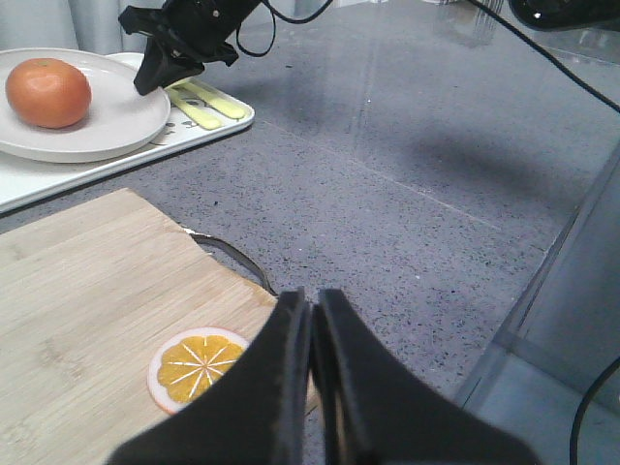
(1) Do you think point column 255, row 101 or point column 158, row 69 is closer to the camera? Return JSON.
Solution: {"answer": "point column 158, row 69"}
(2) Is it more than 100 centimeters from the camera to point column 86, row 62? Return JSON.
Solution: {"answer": false}
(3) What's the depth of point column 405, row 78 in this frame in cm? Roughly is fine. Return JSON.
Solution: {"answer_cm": 73}
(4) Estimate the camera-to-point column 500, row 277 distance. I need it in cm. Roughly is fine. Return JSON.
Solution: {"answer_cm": 37}
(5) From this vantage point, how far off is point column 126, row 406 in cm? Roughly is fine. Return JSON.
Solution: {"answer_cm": 24}
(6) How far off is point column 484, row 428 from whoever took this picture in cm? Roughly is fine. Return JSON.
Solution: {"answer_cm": 6}
